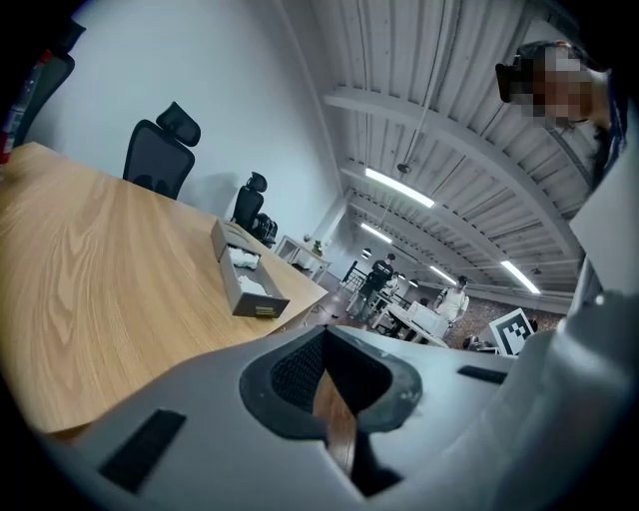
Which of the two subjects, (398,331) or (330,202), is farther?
(330,202)

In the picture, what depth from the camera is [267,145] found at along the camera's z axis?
5.210 feet

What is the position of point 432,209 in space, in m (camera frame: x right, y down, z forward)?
(2.293, -0.907, 2.628)

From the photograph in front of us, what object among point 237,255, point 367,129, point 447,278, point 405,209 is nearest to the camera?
point 237,255

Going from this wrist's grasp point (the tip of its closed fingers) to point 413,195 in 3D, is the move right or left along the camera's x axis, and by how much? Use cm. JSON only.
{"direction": "right", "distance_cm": 142.4}

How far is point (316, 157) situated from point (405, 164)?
5.133 ft

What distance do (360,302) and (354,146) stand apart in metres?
3.233

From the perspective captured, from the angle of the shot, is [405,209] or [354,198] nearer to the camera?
[405,209]

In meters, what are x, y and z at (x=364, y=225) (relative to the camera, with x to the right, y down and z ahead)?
(1.442, -0.928, 4.826)

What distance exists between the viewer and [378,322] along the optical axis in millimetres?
3472

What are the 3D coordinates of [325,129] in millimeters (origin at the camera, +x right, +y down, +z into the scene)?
(78, -2029, 2059)

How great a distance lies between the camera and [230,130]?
1119 mm

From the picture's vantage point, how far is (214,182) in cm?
131.6

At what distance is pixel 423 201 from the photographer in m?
2.006

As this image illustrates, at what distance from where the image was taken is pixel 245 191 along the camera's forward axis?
59.00 inches

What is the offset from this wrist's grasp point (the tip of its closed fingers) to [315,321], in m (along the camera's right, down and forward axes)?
(-0.093, 0.888, 1.840)

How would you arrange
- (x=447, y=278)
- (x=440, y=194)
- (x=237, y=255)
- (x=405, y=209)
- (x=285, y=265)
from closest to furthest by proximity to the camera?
1. (x=237, y=255)
2. (x=285, y=265)
3. (x=440, y=194)
4. (x=405, y=209)
5. (x=447, y=278)

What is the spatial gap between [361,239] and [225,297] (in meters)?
4.935

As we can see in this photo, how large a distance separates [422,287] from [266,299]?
605.8cm

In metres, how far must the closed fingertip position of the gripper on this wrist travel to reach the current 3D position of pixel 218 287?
0.286

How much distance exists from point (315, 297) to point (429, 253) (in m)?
5.278

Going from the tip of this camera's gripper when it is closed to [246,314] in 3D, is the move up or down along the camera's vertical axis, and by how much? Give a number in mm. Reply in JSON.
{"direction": "down", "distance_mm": 65}

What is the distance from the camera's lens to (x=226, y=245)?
14.61 inches

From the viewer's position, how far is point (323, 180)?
3.206 metres

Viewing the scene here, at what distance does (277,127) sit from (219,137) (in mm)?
766

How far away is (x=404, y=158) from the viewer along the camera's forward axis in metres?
2.188
